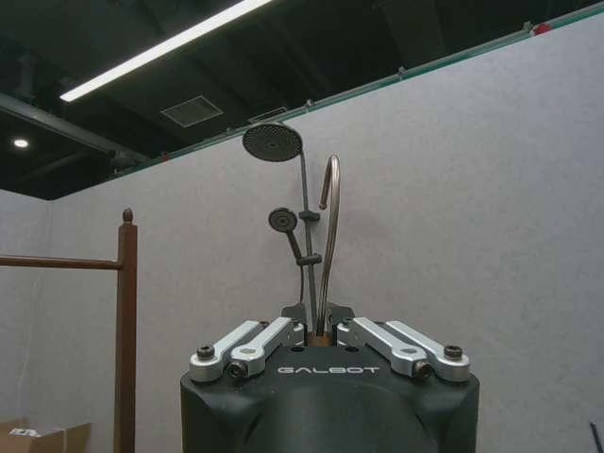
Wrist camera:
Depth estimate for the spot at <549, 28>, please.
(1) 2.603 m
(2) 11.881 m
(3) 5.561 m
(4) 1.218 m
(1)

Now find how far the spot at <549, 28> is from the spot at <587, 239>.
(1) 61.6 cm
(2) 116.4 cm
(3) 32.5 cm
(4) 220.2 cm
(4)

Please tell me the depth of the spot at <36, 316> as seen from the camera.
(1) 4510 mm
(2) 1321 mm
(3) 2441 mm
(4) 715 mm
(3)

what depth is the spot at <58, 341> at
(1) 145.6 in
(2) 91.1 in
(2)

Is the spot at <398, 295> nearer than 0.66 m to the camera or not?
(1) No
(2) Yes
(1)

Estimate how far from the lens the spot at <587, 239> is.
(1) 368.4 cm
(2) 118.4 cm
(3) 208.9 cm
(2)

